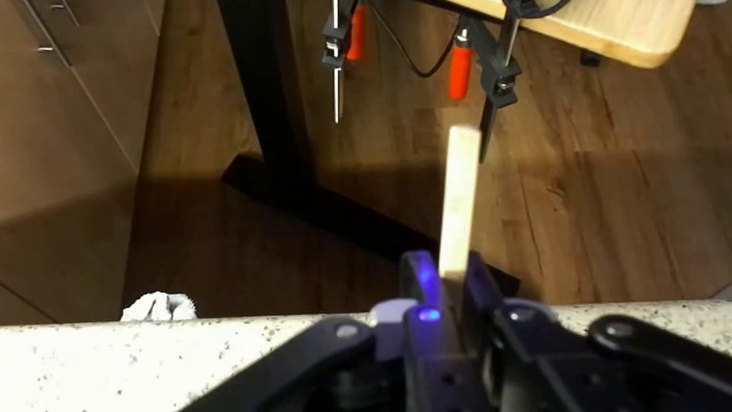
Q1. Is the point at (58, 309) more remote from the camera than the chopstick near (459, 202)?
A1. Yes

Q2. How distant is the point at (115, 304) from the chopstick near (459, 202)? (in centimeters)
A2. 107.2 cm

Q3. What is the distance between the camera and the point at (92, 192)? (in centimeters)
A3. 101.6 cm

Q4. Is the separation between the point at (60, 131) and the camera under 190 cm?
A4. Yes

